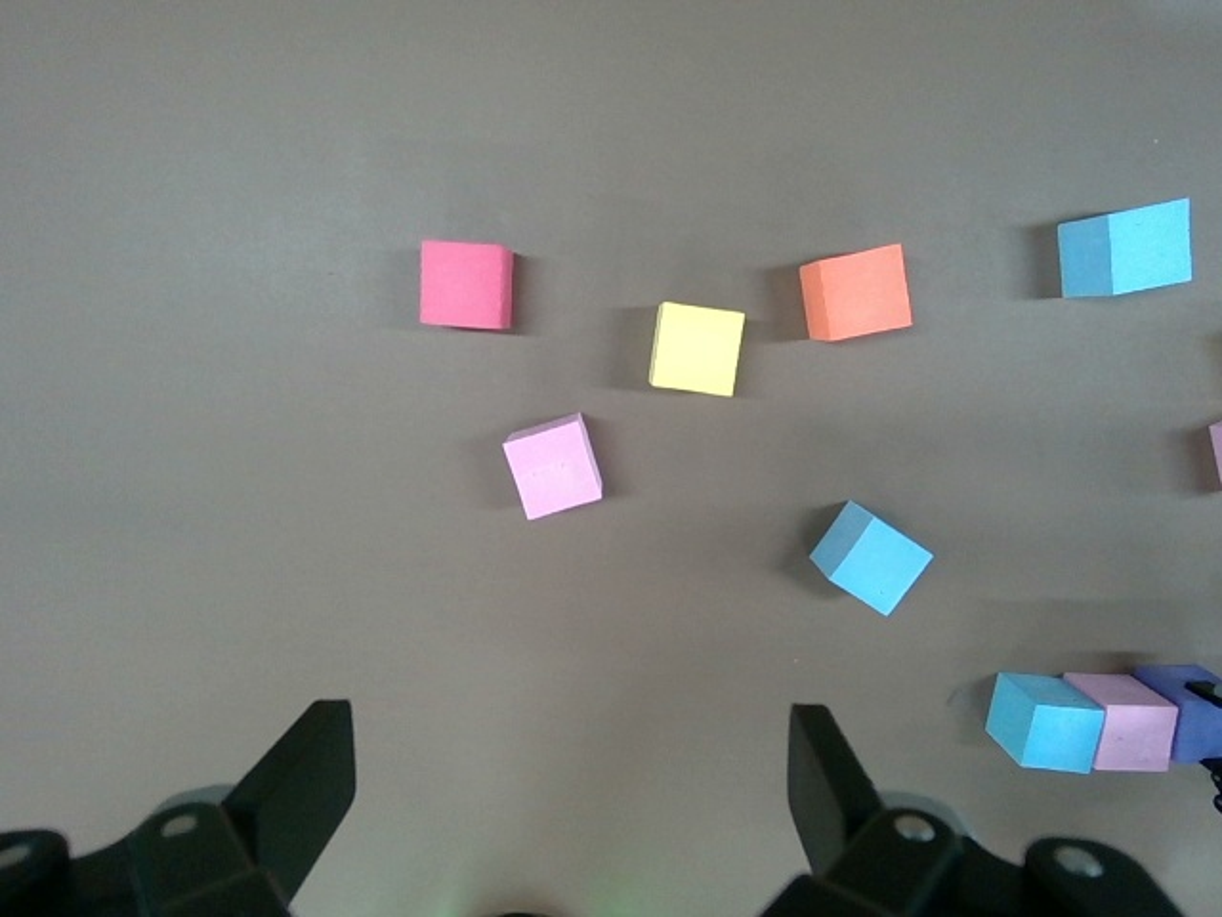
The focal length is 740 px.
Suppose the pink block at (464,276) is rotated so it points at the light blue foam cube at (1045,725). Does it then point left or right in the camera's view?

right

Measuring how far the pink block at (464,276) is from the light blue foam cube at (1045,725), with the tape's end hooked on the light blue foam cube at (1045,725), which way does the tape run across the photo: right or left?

left

